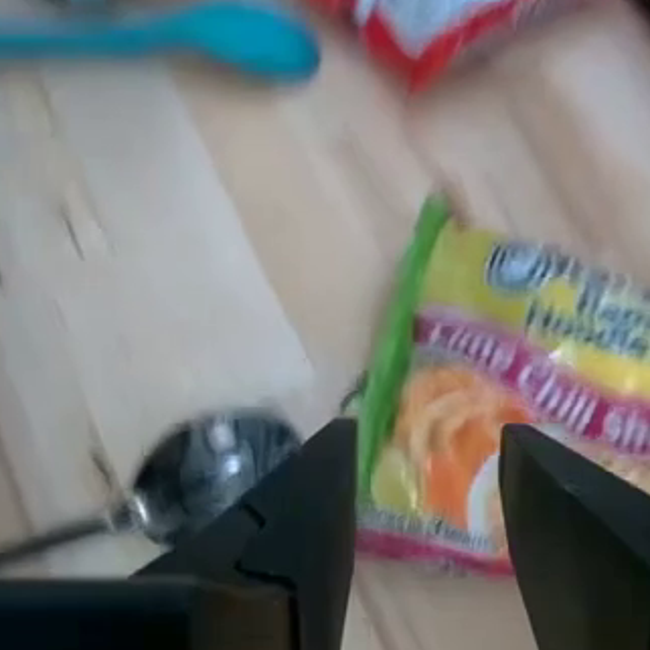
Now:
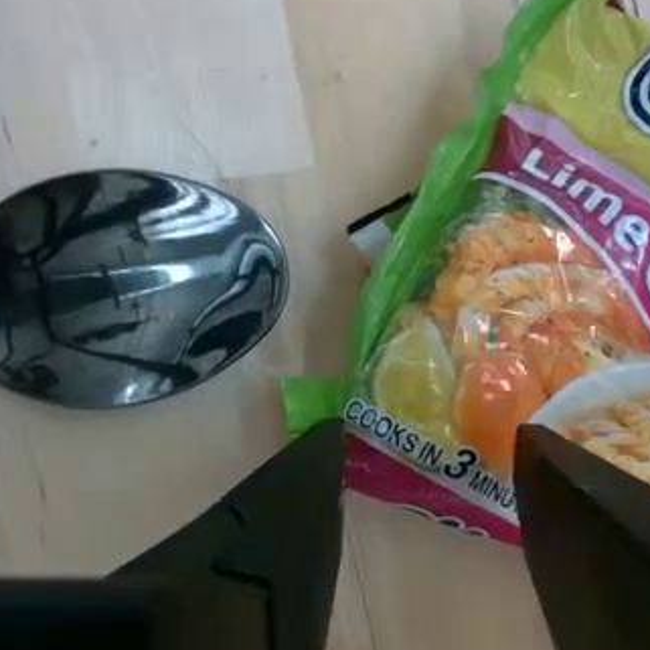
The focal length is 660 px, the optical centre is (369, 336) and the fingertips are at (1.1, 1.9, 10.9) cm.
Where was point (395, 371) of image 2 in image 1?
[383, 482]
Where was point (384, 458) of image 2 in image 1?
[386, 535]
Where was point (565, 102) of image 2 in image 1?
[449, 294]
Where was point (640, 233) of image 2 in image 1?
[508, 357]
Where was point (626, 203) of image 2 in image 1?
[496, 341]
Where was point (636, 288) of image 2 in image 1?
[517, 390]
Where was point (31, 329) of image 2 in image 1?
[175, 510]
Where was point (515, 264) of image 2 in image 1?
[436, 397]
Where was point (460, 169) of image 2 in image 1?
[396, 350]
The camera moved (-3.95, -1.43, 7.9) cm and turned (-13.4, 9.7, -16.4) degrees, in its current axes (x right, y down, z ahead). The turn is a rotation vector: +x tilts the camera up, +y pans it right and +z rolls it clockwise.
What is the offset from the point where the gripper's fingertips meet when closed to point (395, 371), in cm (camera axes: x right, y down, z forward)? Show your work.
Match in image 1: (383, 482)
Lens distortion: small
Corrected for the turn = (383, 482) rotated by (13.4, -9.7, 16.4) degrees = (253, 310)
Shift in x = 253 - 395 = -142 px
Pixels from centre = 253 - 369 = -116 px
Depth = (focal length * move right - pixels from centre * move ahead) / shift = (660 * (-3.95) - (-116) * 7.9) / (-142) = (-2607 - (-916.4)) / (-142) = -1690.6 / (-142) = 11.9 cm
Right of the camera = (x - centre x) * depth / focal length = (395 - 369) * 11.9 / 660 = 0.5 cm
Down from the camera = (y - centre y) * depth / focal length = (371 - 336) * 11.9 / 660 = 0.6 cm
Offset = (right, down, depth) - fingertips = (0.5, 0.6, 11.9) - (1.1, 1.9, 10.9) = (-0.6, -1.3, 1.0) cm
Is that point where the fingertips would close? maybe
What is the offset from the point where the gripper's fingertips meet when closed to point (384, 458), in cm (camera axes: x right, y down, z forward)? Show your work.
Match in image 1: (386, 535)
Lens distortion: small
Corrected for the turn = (386, 535) rotated by (13.4, -9.7, 16.4) degrees = (242, 359)
Shift in x = 242 - 384 = -142 px
Pixels from centre = 242 - 369 = -127 px
Depth = (focal length * move right - pixels from centre * move ahead) / shift = (660 * (-3.95) - (-127) * 7.9) / (-142) = (-2607 - (-1003.3)) / (-142) = -1603.7 / (-142) = 11.3 cm
Right of the camera = (x - centre x) * depth / focal length = (384 - 369) * 11.3 / 660 = 0.3 cm
Down from the camera = (y - centre y) * depth / focal length = (458 - 336) * 11.3 / 660 = 2.1 cm
Offset = (right, down, depth) - fingertips = (0.3, 2.1, 11.3) - (1.1, 1.9, 10.9) = (-0.8, 0.2, 0.4) cm
Is that point where the fingertips would close? yes
